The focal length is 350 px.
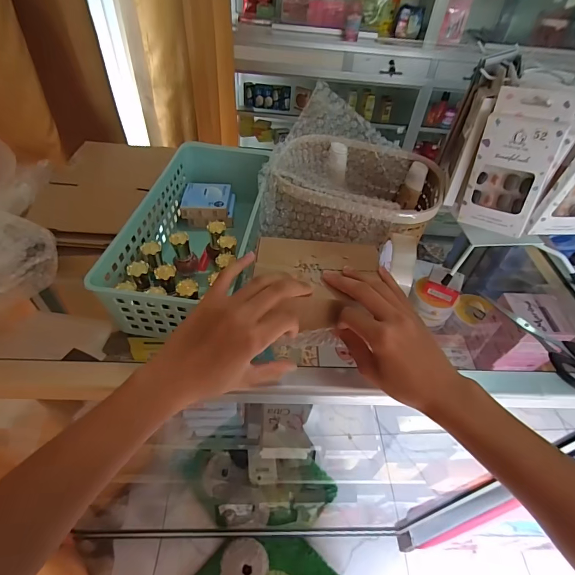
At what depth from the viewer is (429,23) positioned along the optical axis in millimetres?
1521

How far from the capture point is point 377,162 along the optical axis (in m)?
0.49

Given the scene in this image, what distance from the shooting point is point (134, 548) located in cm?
108.1

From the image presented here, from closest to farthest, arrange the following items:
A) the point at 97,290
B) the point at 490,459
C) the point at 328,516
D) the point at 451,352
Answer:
the point at 490,459
the point at 97,290
the point at 451,352
the point at 328,516

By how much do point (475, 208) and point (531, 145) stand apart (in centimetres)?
8.2

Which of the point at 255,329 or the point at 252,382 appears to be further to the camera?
the point at 252,382

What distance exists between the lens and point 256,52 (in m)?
1.56

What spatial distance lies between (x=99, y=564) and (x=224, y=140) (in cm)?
153.1

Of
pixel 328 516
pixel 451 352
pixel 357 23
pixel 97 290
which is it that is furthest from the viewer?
pixel 357 23

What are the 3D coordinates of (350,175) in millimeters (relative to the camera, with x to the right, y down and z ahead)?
(92, -163, 510)

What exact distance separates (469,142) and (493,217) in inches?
3.41

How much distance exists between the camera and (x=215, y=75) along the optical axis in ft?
4.01

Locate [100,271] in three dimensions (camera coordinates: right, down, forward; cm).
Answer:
(-18.2, -1.6, 33.9)

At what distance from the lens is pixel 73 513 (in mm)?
252

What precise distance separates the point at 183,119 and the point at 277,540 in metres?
1.31

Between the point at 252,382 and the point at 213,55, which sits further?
the point at 213,55

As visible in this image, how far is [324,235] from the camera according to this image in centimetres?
42.0

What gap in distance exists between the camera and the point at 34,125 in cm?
56.2

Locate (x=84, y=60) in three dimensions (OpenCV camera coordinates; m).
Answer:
(-0.339, -0.380, 0.583)

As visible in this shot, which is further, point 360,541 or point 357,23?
point 357,23

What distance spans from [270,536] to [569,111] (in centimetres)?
125.3

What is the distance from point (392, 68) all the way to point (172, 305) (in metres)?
1.60

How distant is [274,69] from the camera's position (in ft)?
5.27
